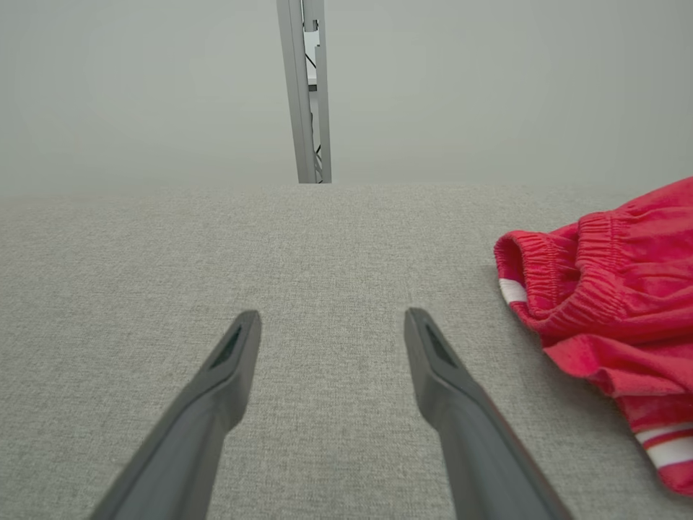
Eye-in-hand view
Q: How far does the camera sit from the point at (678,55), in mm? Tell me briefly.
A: Somewhere near 570 mm.
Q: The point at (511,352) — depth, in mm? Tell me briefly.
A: Its depth is about 193 mm.
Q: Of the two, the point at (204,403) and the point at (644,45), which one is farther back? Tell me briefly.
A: Looks like the point at (644,45).
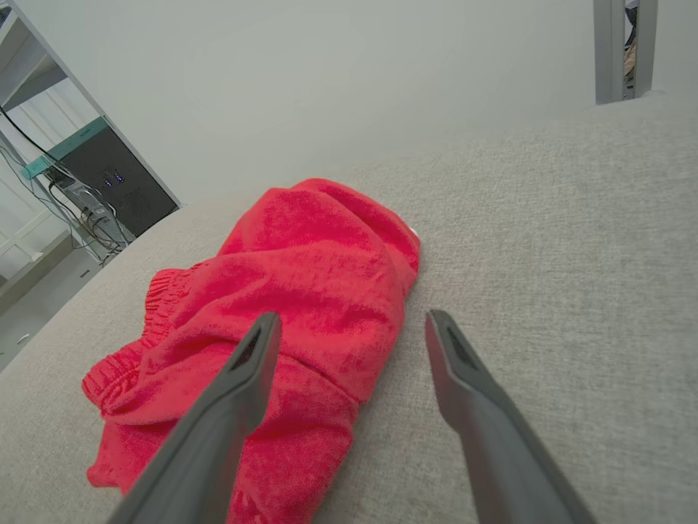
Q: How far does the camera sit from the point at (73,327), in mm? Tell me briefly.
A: Somewhere near 378 mm.
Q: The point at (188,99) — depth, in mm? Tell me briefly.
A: Its depth is about 748 mm.
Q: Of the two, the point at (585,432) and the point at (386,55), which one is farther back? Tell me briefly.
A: Looks like the point at (386,55).
